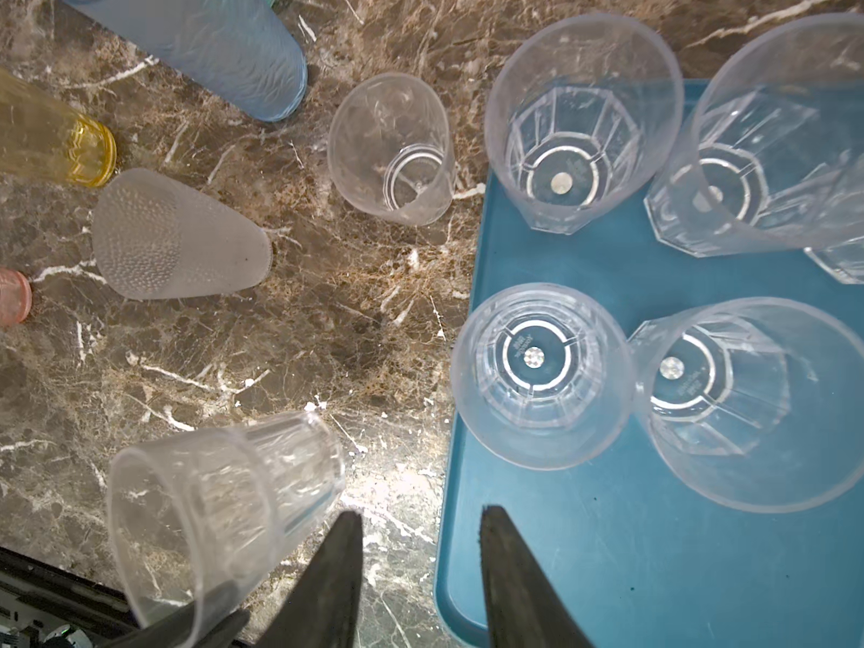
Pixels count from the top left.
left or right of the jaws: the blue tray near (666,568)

Right.

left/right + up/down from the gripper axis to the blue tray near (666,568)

Right 16.2 cm / down 15.8 cm.

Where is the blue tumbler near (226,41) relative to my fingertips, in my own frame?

Left 12.3 cm / up 13.3 cm / forward 21.1 cm.

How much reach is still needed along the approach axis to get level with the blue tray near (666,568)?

8.7 cm.

